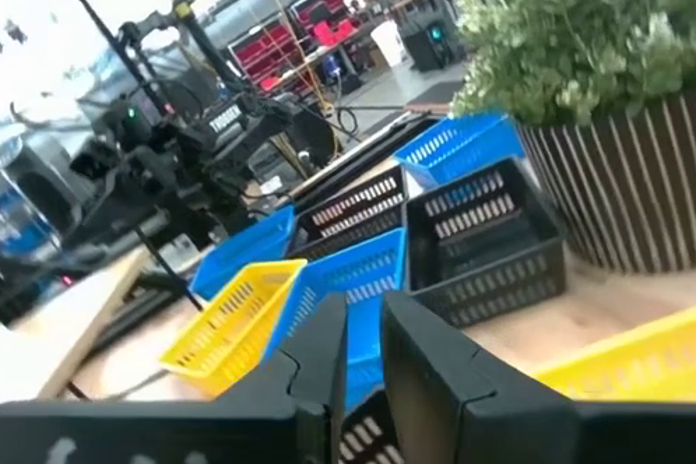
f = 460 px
Do you need to move left to be aligned with the yellow basket at (686, 358)? Return a boolean.
false
how far sideways is the black basket at (485, 250) from the tool tip
Reply in plain English.
Looks like 0.134 meters right.
Determine whether the potted green plant at (615, 60) is within 0.1 meters of the end-effector fingertips. Return a boolean.
false
how far till the fingertips are even with the black basket at (485, 250)
Reply in plain English.
It's 0.276 meters.
What forward advance puts the fingertips level with the yellow basket at (686, 358)? Reply in plain English.
About 0.076 meters along the axis.
